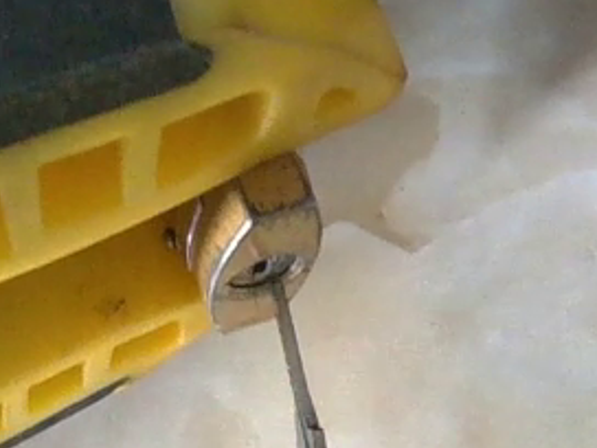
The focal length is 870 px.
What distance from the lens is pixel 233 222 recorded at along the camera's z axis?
0.091 metres

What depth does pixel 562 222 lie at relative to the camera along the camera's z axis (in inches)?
4.31

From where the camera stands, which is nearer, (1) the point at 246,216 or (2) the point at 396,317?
(1) the point at 246,216

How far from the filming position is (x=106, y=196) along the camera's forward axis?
0.074 meters

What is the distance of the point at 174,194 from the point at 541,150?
5.8 centimetres

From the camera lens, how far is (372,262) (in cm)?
13.1

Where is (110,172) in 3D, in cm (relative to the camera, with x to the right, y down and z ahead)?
(-1.6, -0.4, 7.2)

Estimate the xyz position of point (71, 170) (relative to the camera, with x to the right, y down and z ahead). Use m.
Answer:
(-0.018, -0.004, 0.069)

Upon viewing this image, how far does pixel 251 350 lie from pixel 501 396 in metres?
0.048

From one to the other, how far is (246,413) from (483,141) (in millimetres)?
56

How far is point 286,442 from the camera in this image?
0.128 m

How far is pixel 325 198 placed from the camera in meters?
0.144

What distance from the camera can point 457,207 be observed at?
0.403ft

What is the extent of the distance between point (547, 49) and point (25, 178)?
84 millimetres

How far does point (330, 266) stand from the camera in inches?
5.38

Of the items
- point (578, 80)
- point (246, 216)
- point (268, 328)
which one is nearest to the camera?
point (246, 216)

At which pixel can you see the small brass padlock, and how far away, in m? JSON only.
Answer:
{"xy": [253, 233], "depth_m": 0.091}

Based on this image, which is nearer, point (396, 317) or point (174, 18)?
point (174, 18)

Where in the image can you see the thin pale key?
(299,394)
